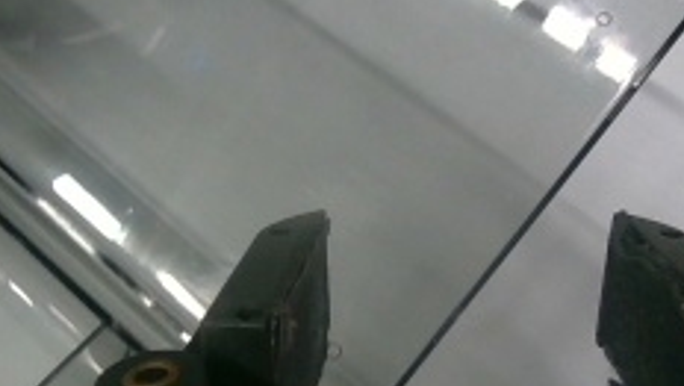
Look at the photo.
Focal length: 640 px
[request] So is pixel (620, 310) further from the camera than 4.1 cm, would you say?
[reply] yes
[request] Camera-to-pixel (378, 75) range? Answer in centimetres. Reply in plain English.
[reply] 20.5 cm, roughly.
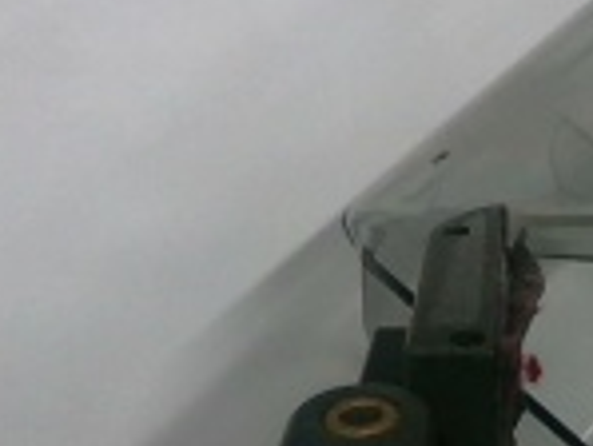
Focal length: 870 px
[request] So is pixel (523, 121) further from the camera than 50 cm, would you say?
[reply] no
[request] Camera-to-pixel (483, 29) range? Answer in centimetres. Reply in plain English.
[reply] 22.7 cm, roughly.
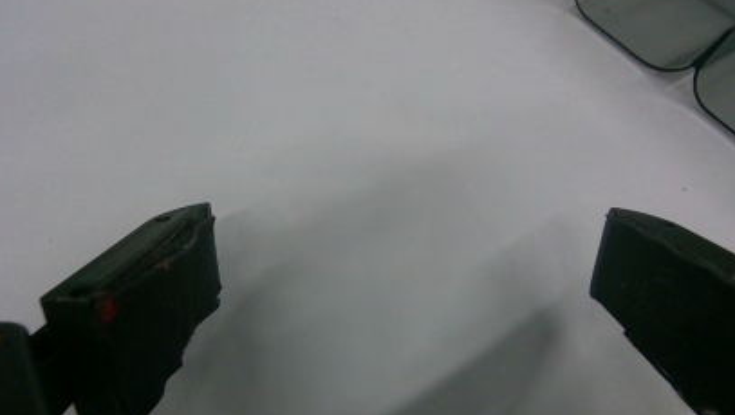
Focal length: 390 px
[request] So is pixel (508, 170) further from the camera than 25 cm, would you say?
[reply] no
[request] Camera-to-pixel (407, 138) range? Answer in centimetres. Reply in plain English.
[reply] 13.1 cm, roughly.
